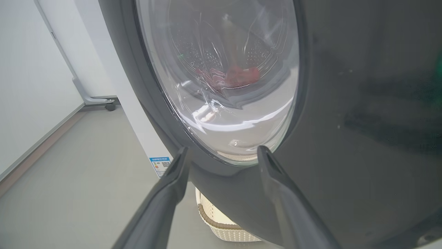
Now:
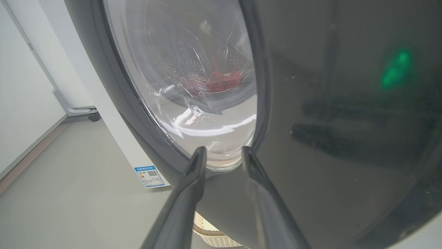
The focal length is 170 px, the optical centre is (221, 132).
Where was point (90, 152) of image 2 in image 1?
[106, 140]
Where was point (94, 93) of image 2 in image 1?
[115, 83]
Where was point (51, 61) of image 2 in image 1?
[72, 50]
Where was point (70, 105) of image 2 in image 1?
[88, 94]
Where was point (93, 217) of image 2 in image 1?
[108, 203]
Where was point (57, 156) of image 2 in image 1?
[75, 143]
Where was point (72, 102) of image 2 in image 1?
[90, 91]
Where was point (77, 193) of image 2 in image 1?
[93, 179]
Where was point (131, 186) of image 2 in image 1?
[144, 175]
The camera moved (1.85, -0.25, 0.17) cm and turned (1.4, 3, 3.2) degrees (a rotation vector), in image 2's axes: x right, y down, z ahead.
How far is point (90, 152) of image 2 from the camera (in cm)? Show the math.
Same point in image 1: (106, 140)
Lens distortion: small
Corrected for the turn = (106, 140) rotated by (-1.4, -3, -3.2) degrees = (93, 151)
Disparity in x = 93 - 90 = 3 px, too small to triangulate
Estimated depth ≈ 80.1 cm
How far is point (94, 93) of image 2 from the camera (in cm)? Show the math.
Same point in image 1: (115, 83)
Lens distortion: small
Corrected for the turn = (115, 83) rotated by (-1.4, -3, -3.2) degrees = (100, 92)
Disparity in x = 100 - 94 = 6 px, too small to triangulate
Estimated depth ≈ 37.5 cm
